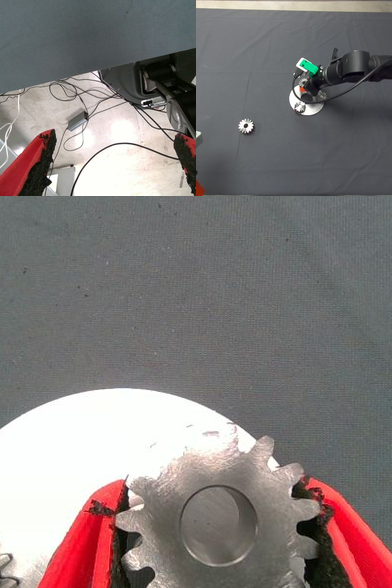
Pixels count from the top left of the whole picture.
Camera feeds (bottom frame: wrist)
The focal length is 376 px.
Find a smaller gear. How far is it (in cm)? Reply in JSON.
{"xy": [219, 539], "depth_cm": 7.7}
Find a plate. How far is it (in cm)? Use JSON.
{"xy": [59, 455], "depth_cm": 12.6}
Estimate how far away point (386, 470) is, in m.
0.138
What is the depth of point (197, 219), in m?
0.145
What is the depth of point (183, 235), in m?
0.144
